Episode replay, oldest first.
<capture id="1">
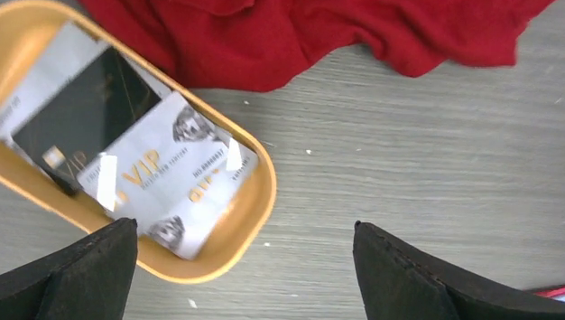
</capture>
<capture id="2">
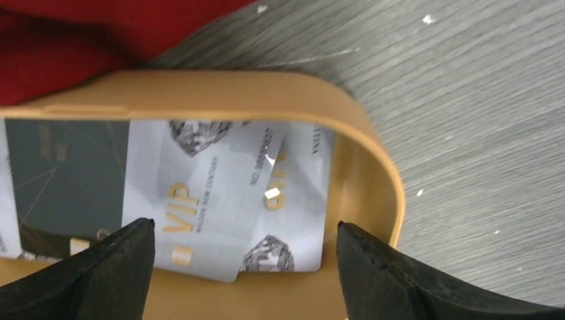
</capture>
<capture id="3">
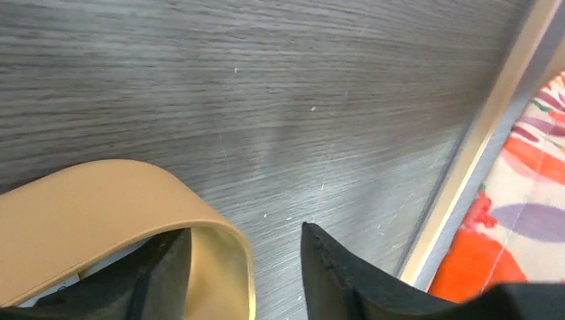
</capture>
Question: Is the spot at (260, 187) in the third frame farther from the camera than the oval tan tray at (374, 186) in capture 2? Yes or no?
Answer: Yes.

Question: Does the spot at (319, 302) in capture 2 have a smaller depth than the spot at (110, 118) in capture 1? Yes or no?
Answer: Yes.

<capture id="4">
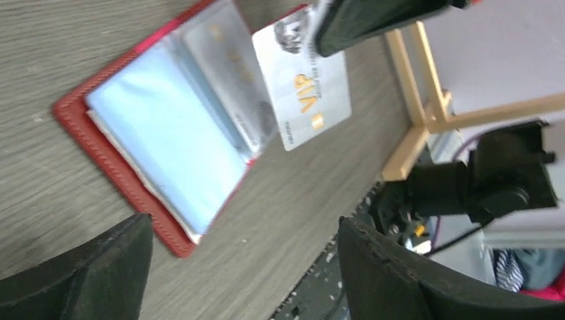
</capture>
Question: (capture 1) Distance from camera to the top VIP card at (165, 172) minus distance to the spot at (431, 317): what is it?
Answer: ~15.9cm.

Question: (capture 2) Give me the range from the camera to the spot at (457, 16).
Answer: ~13.8cm.

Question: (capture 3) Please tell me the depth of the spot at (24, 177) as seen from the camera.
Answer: ~10.1cm.

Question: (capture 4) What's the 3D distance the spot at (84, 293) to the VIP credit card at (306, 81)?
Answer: ~18.4cm.

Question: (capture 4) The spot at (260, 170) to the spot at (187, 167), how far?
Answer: ~7.6cm.

